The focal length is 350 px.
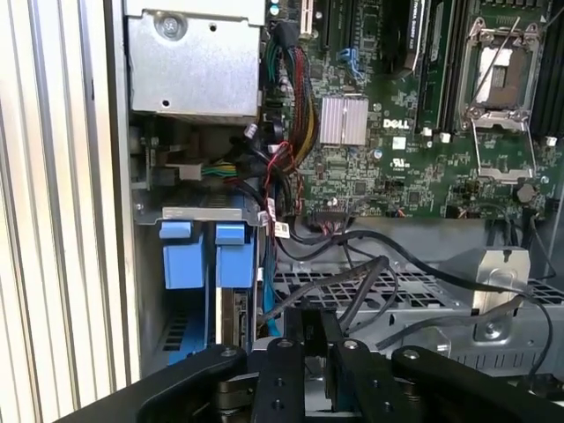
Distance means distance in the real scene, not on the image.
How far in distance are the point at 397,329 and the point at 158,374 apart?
9.56 inches

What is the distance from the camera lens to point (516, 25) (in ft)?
1.077

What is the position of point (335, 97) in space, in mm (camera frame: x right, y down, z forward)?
(49, -108, 317)

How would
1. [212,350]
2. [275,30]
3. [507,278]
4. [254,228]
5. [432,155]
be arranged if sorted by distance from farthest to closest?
[432,155] > [507,278] > [275,30] > [254,228] > [212,350]

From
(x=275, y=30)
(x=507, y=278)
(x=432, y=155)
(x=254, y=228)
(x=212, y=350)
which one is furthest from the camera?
(x=432, y=155)

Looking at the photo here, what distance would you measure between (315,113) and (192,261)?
5.49 inches

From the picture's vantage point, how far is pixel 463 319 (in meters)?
0.259

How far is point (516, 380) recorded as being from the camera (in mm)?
320

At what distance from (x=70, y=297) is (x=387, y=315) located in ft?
1.016

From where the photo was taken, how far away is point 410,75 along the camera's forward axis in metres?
0.326

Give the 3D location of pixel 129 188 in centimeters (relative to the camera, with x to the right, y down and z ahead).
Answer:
(-7.7, -1.4, 17.8)

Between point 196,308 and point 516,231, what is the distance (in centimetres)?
34.8

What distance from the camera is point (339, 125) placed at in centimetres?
32.2

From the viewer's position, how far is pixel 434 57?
1.014 ft

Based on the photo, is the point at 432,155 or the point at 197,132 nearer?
the point at 197,132

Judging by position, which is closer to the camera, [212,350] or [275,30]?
[212,350]

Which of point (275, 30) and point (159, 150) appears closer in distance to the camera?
point (159, 150)

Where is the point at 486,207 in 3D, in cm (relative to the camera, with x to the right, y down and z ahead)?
(21.8, -0.9, 36.7)

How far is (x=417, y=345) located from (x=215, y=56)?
0.815 feet

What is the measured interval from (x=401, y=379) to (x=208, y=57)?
0.159 meters

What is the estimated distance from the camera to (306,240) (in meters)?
0.344

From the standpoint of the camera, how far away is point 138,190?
0.640 ft

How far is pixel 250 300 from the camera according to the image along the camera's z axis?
219mm
